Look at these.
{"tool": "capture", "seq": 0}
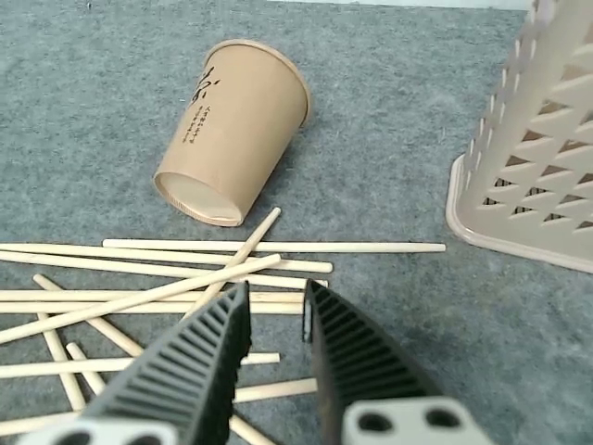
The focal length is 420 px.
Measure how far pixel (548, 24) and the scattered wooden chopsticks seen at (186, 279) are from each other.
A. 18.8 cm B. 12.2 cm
A.
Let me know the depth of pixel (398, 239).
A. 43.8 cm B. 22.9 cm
B.
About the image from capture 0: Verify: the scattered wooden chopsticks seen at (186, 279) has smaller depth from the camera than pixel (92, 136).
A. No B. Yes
B.
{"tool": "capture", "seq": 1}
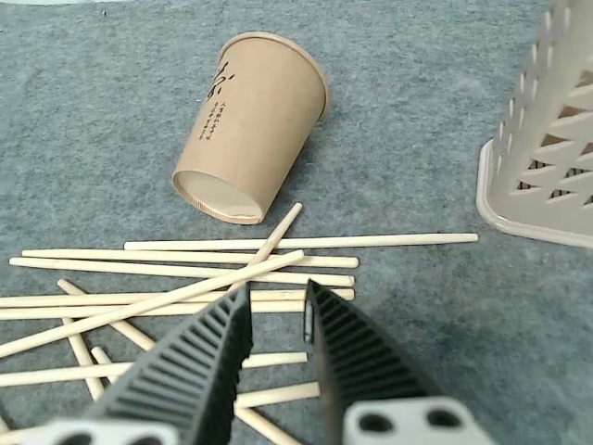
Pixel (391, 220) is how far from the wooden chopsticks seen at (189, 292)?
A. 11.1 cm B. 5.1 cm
A.
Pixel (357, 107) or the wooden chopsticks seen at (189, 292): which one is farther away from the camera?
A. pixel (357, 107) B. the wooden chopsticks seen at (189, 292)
A.
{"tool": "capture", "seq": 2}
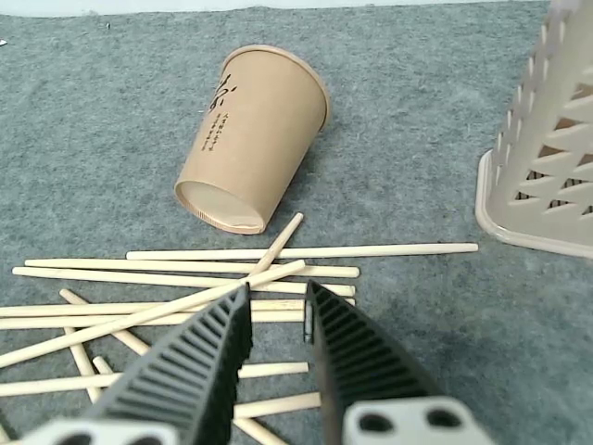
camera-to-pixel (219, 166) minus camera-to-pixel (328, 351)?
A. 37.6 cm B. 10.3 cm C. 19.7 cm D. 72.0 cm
B.
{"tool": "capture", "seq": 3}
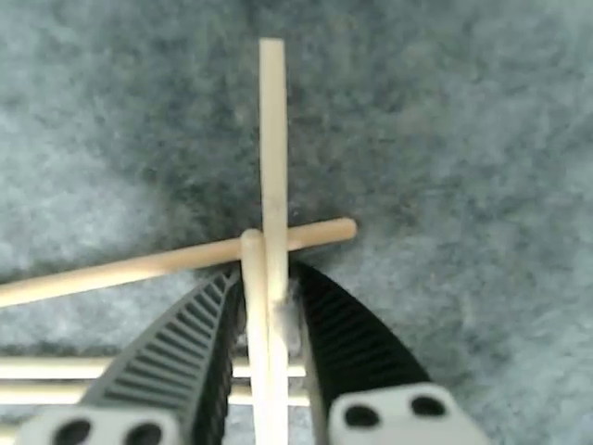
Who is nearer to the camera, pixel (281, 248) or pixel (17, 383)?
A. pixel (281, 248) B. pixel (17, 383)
A.
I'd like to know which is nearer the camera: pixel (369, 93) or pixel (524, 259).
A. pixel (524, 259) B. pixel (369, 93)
B.
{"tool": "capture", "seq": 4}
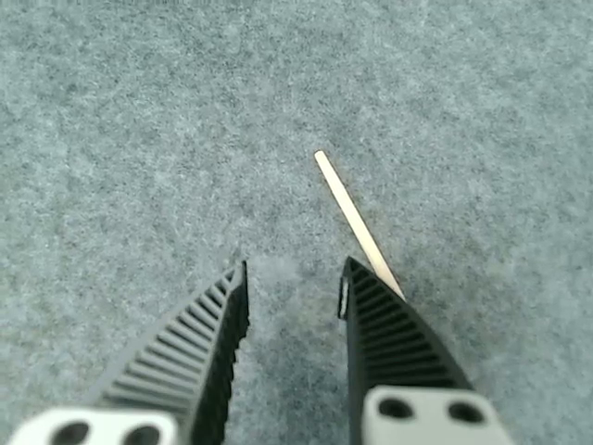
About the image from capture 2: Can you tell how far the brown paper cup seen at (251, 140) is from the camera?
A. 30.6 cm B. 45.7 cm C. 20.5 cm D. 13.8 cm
C.
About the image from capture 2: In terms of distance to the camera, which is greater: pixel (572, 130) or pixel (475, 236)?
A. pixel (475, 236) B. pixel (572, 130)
A.
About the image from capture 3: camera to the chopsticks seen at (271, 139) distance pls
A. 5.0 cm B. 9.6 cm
B.
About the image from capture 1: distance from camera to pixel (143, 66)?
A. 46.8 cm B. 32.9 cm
B.
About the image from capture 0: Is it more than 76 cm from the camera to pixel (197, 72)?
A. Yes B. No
B.
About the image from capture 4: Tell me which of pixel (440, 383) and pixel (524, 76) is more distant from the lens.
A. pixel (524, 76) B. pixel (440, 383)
A.
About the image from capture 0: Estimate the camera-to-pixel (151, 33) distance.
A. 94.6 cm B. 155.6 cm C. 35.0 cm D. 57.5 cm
C.
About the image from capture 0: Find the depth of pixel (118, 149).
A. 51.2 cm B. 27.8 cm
B.
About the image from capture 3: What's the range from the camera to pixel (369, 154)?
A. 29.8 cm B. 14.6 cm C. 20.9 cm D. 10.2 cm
D.
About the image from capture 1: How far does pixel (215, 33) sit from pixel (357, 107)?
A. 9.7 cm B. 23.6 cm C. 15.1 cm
C.
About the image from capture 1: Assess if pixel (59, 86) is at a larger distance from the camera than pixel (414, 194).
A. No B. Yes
B.
